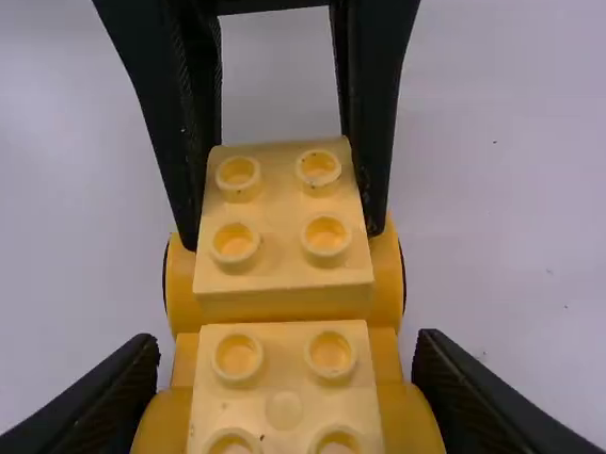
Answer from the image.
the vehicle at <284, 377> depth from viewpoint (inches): 2.7
